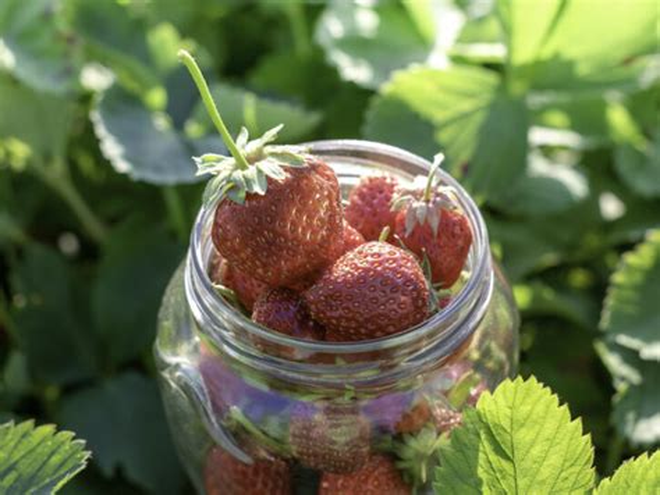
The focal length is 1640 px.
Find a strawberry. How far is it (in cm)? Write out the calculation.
Pixel: (269, 203)
Edges: (180, 53), (311, 273)
Size in the image = sqrt((311 - 180)**2 + (273 - 53)**2) = 256 px
True size ~ 6.6 cm
Distance from the camera = focal length * true size / size in the image = 1640 * 6.6 / 256 = 42.3 cm
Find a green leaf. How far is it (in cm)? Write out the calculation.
Pixel: (458, 123)
Edges: (383, 86), (525, 155)
Size in the image = sqrt((525 - 383)**2 + (155 - 86)**2) = 158 px
True size ~ 5.3 cm
Distance from the camera = focal length * true size / size in the image = 1640 * 5.3 / 158 = 55.0 cm
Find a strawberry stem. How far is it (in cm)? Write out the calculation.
Pixel: (212, 107)
Edges: (183, 50), (244, 168)
Size in the image = sqrt((244 - 183)**2 + (168 - 50)**2) = 133 px
True size ~ 3.4 cm
Distance from the camera = focal length * true size / size in the image = 1640 * 3.4 / 133 = 41.9 cm
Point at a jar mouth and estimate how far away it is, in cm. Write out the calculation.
Pixel: (425, 331)
Edges: (185, 289), (489, 253)
Size in the image = sqrt((489 - 185)**2 + (289 - 253)**2) = 306 px
True size ~ 8.0 cm
Distance from the camera = focal length * true size / size in the image = 1640 * 8.0 / 306 = 42.9 cm
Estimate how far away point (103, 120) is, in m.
0.560
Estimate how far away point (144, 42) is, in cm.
59.3
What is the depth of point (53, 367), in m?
0.569
